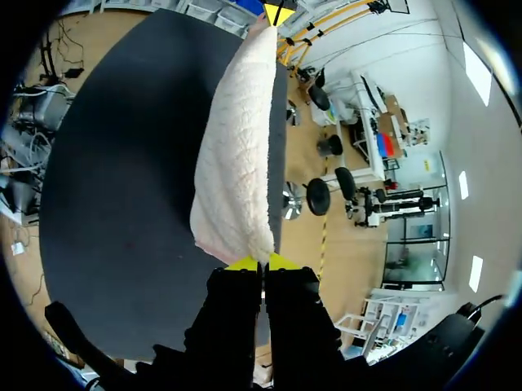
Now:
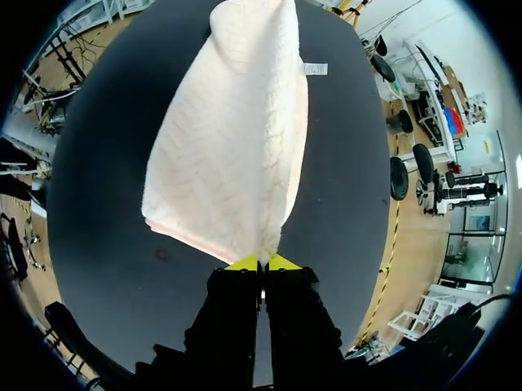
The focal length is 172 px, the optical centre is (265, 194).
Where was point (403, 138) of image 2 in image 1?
[333, 160]
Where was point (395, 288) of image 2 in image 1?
[333, 294]
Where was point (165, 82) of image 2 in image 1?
[129, 137]
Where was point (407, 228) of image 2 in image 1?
[337, 239]
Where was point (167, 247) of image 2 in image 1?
[133, 246]
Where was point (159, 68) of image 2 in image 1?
[125, 122]
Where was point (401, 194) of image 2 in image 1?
[322, 210]
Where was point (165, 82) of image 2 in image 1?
[130, 137]
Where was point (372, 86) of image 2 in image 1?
[281, 131]
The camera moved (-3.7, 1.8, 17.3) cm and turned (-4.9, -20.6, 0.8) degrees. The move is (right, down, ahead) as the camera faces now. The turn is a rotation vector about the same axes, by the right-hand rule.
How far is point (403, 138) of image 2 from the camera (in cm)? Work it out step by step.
Same point in image 1: (333, 160)
Lens distortion: too large to triangulate
Depth by eye ~ 142.5 cm
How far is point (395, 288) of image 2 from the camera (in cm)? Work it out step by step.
Same point in image 1: (333, 294)
Lens distortion: too large to triangulate
Depth by eye ~ 134.0 cm
